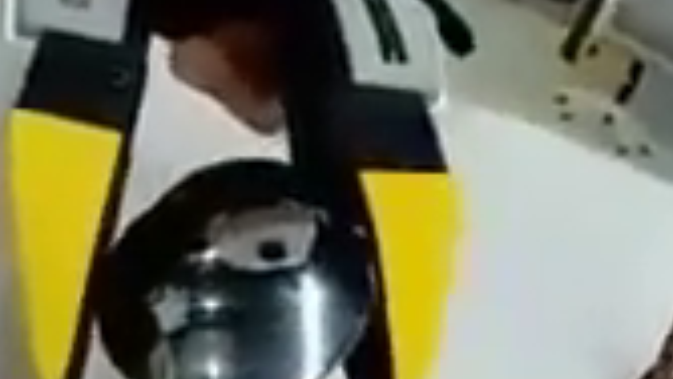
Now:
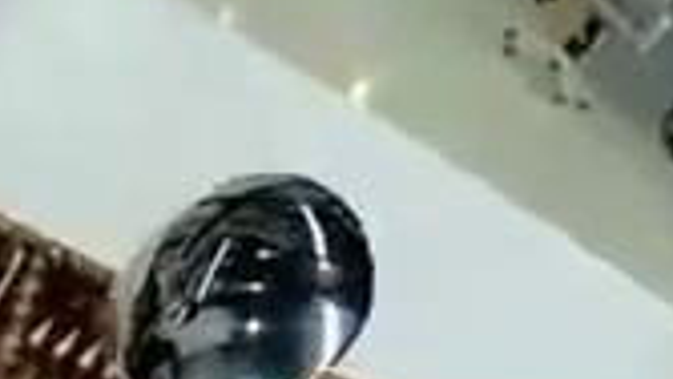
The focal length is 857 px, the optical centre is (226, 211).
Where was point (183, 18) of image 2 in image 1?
[543, 144]
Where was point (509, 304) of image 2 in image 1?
out of view
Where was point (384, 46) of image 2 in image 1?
hidden
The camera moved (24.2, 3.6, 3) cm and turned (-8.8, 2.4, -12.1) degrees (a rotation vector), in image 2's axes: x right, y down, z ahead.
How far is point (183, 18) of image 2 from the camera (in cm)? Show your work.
In image 1: (543, 144)
Lens distortion: too large to triangulate
Estimated depth ≈ 54.2 cm
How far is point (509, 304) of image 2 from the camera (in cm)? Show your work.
In image 1: out of view, so can't triangulate
Estimated depth ≈ 50.6 cm
